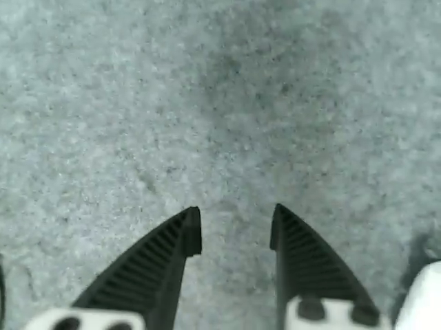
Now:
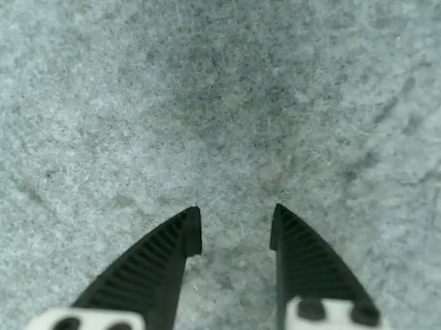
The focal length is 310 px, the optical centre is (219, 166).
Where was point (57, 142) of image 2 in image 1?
[186, 144]
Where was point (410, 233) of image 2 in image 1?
out of view
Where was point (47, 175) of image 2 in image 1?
[168, 171]
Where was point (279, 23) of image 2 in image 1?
[395, 83]
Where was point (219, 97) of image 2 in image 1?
[332, 132]
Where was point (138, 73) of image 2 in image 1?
[271, 100]
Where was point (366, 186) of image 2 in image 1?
[438, 230]
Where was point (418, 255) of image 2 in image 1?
out of view
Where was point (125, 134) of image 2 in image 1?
[245, 148]
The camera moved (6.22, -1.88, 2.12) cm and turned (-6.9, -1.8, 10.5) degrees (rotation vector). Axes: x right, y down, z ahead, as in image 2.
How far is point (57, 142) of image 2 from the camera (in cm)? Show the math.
Same point in image 1: (186, 144)
Lens distortion: small
Without the rotation = (186, 144) rotated by (6.9, 1.8, -10.5) degrees = (188, 112)
Shift in x = 188 - 57 = 131 px
Pixels from centre = 188 - 219 = -31 px
Depth = (focal length × move right - pixels from centre × move ahead) / shift = (310 × 6.22 - (-31) × 2.12) / 131 = (1928.2 - (-65.72)) / 131 = 1993.92 / 131 = 15.2 cm
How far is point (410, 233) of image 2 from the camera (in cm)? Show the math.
Same point in image 1: out of view, so can't triangulate
Estimated depth ≈ 16.6 cm
